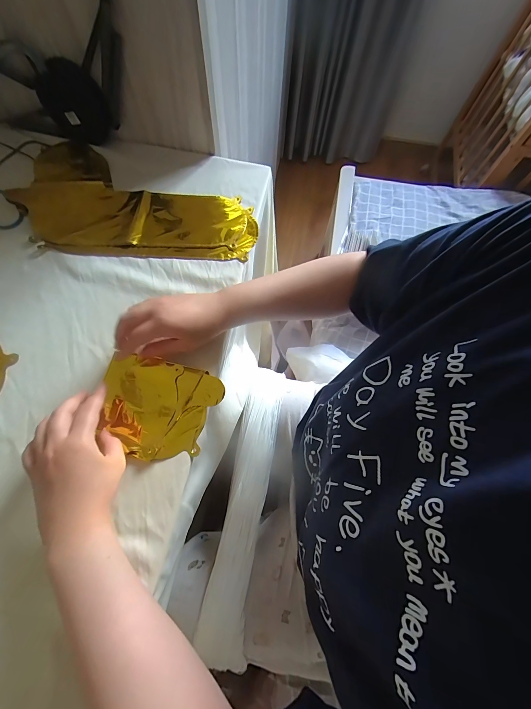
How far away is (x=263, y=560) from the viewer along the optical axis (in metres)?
0.464

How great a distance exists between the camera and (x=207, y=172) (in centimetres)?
56.2

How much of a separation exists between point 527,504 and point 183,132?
27.60 inches

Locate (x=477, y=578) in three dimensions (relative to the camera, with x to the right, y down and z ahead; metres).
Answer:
(0.121, 0.130, 0.161)

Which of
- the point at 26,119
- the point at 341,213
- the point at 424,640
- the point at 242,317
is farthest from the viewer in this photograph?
the point at 341,213

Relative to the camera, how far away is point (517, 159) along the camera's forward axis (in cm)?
111.2

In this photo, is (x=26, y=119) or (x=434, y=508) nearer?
(x=434, y=508)

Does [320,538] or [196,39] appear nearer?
[320,538]

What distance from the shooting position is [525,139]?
42.02 inches

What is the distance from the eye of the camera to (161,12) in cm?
41.8

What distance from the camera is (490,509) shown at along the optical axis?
0.161m

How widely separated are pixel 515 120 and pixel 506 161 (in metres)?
0.169

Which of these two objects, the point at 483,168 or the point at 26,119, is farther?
the point at 483,168

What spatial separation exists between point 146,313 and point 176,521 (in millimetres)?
249

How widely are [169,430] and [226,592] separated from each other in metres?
0.293

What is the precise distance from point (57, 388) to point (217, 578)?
1.231 ft

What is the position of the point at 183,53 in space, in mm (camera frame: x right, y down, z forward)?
(-127, -450, 452)

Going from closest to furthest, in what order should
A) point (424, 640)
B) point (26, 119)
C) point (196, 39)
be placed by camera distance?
point (424, 640) → point (196, 39) → point (26, 119)

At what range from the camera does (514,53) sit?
1331 mm

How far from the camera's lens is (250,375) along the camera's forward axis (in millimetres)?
626

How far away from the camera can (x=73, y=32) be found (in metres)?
0.462

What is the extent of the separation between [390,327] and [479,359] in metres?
0.136

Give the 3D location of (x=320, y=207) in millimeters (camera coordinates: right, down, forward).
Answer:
(285, -778, 1583)
